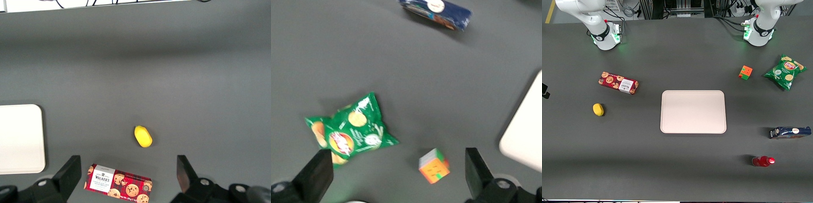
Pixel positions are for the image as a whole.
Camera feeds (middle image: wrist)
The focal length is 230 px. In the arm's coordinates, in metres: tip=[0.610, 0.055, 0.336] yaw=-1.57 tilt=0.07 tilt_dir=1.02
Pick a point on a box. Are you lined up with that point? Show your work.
Box: at (435, 13)
Spot straight below the gripper: (418, 76)
Error right in the image ≈ 0.039 m
Error up in the image ≈ 0.141 m
Image right, in the arm's axes = (cos(yaw), sin(yaw)) = (cos(-1.57), sin(-1.57)) = (0.001, -1.000)
Image up, in the arm's axes = (-sin(yaw), cos(yaw)) = (1.000, 0.001)
Move = error right · image right + error up · image up = 0.039 · (0.001, -1.000) + 0.141 · (1.000, 0.001) = (0.141, -0.039) m
New position = tip + move = (0.610, 0.055) + (0.141, -0.039) = (0.751, 0.016) m
Distance to move = √(0.141² + (-0.039)²) = 0.146 m
Lined up (within 0.02 m)? 0.146 ≥ 0.02, so no
